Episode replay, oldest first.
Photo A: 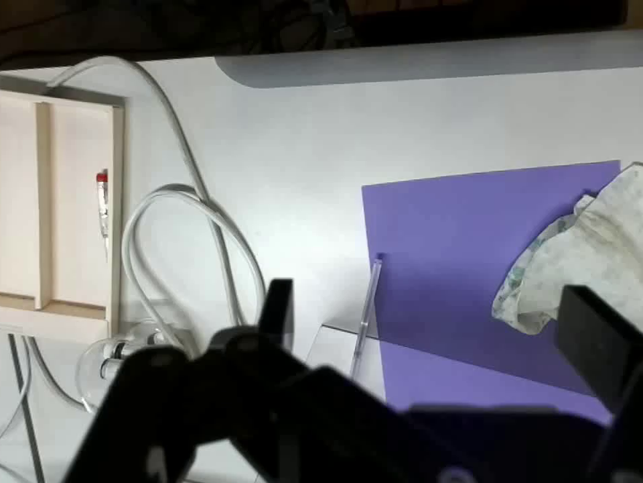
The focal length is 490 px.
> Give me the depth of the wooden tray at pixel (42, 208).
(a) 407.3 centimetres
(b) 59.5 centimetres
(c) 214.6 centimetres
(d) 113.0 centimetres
b
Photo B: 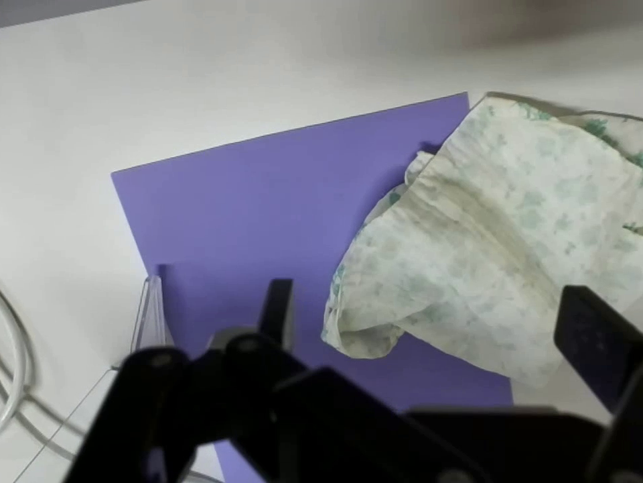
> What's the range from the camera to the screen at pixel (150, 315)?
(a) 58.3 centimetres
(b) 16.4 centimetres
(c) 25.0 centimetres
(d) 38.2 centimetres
d
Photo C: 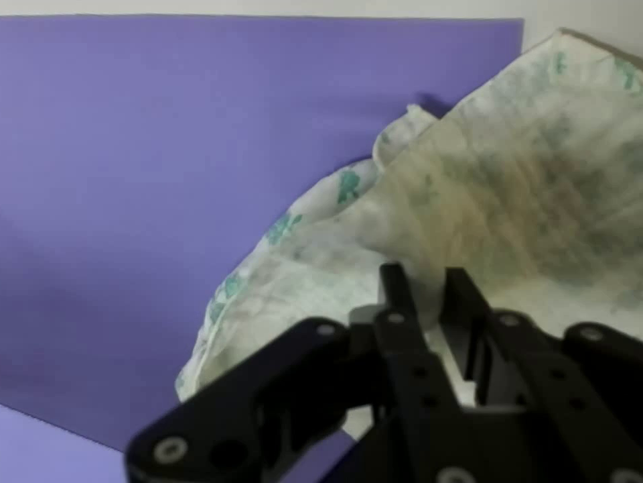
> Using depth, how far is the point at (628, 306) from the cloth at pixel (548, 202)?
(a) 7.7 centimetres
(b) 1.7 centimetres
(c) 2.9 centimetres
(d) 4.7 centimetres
d
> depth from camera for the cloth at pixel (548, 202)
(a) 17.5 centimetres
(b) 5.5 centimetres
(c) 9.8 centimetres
a
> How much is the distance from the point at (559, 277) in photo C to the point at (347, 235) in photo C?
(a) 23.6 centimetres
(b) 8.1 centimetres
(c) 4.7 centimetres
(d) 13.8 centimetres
b
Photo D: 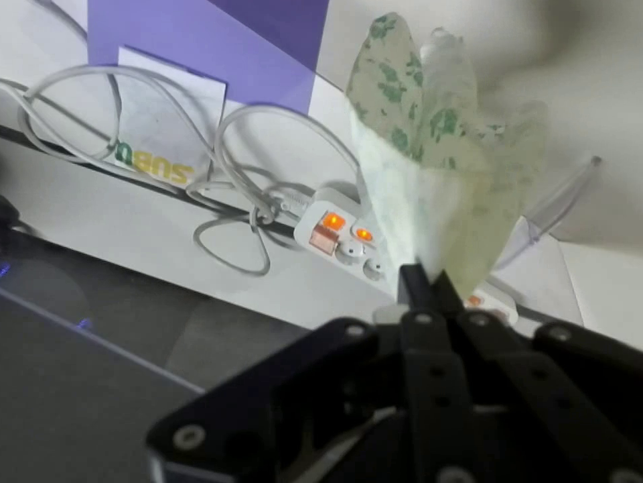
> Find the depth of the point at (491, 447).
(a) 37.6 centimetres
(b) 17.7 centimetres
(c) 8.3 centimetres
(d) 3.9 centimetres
c
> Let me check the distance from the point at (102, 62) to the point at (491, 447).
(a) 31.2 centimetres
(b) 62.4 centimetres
b
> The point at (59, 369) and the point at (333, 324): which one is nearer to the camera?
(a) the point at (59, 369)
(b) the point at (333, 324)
b
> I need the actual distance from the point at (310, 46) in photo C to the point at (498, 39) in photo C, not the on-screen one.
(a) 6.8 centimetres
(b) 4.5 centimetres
a
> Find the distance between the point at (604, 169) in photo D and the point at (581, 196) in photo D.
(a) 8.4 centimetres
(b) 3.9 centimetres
b
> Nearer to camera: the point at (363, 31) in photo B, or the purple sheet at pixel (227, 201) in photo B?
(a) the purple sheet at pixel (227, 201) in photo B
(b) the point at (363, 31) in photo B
b
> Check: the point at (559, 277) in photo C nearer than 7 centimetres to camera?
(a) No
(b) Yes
a
